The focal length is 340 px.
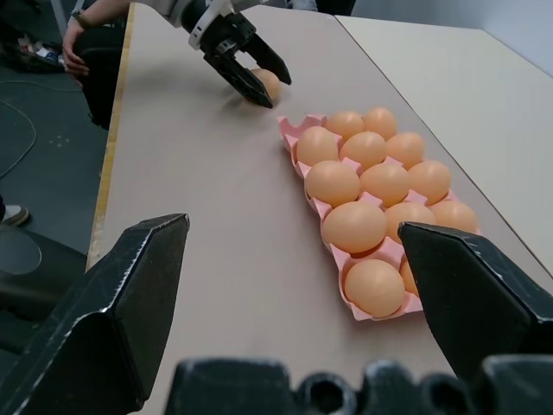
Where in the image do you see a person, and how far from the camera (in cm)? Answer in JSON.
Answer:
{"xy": [87, 26], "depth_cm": 94.8}

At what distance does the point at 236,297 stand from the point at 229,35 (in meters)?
0.285

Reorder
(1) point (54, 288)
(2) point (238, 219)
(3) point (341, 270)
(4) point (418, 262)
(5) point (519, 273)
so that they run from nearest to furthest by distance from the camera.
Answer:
(5) point (519, 273), (4) point (418, 262), (3) point (341, 270), (2) point (238, 219), (1) point (54, 288)

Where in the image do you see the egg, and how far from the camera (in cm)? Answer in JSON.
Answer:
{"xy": [269, 82], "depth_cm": 40.8}

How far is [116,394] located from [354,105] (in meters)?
0.459

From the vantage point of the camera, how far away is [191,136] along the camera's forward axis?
0.367 metres

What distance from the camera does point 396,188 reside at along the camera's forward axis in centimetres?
29.3

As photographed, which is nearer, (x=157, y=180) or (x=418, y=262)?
(x=418, y=262)

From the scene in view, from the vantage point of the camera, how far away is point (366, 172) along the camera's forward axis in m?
0.309

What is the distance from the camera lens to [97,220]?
0.885ft

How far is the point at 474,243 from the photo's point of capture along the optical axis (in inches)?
2.87

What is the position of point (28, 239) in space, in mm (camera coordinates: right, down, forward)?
(-288, 40, 400)

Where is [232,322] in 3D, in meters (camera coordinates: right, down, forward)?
(-0.028, 0.081, 0.234)

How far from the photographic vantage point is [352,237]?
252 mm

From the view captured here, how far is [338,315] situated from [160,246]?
20.2 centimetres

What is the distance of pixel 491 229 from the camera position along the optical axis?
1.099ft

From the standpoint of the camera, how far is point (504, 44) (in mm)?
741

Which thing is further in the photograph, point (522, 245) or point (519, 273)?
point (522, 245)
